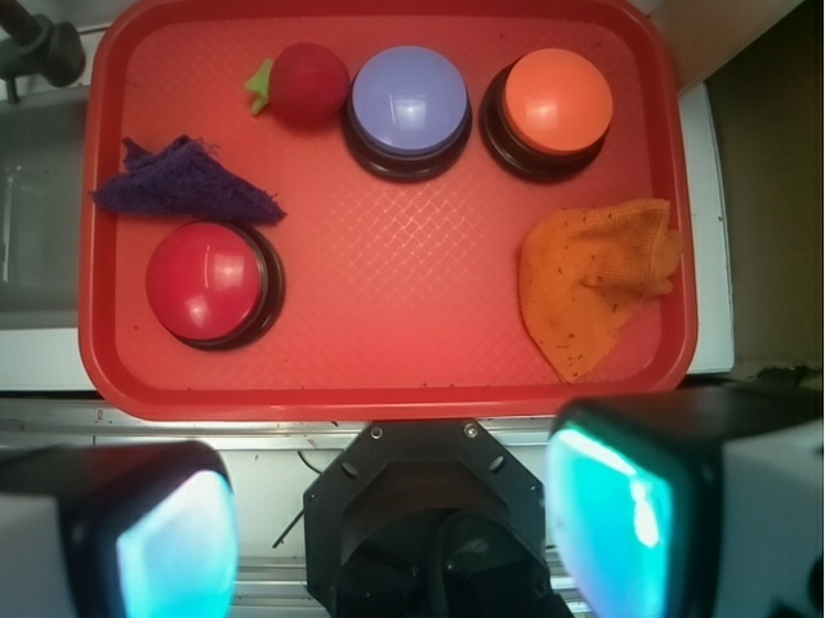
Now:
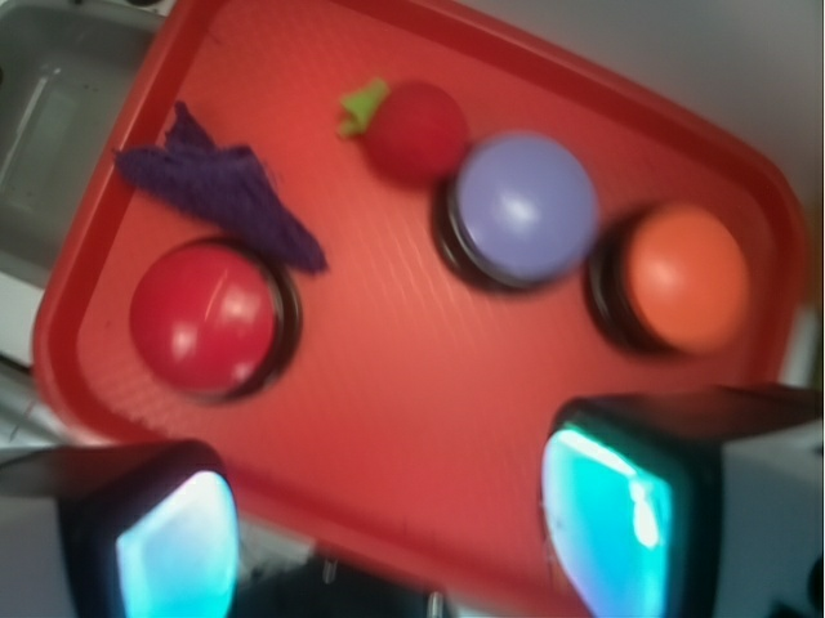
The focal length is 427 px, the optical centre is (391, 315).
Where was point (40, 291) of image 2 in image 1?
[75, 327]
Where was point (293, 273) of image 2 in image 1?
[259, 228]
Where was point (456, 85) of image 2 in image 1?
[326, 41]
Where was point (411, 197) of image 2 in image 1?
[325, 134]
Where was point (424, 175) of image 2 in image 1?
[326, 110]
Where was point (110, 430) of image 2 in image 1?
[167, 403]
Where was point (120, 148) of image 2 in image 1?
[94, 189]
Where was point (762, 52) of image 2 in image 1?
out of view
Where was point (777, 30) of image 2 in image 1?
out of view
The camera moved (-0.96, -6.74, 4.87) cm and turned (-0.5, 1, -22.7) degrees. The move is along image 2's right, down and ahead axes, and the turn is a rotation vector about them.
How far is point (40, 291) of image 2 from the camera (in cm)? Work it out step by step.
In image 1: (75, 327)
Lens distortion: too large to triangulate
Depth by eye ~ 23.2 cm
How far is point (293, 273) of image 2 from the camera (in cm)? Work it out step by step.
In image 1: (259, 228)
Lens distortion: small
With the camera's turn undone = (259, 228) rotated by (0.5, -1, 22.7) degrees = (296, 178)
Shift in y = 178 - 273 = -95 px
Pixels from centre = 178 - 315 = -137 px
Depth = (focal length * move down - pixels from centre * move ahead) / shift = (427 * (-6.74) - (-137) * 4.87) / (-95) = (-2877.98 - (-667.19)) / (-95) = -2210.79 / (-95) = 23.3 cm
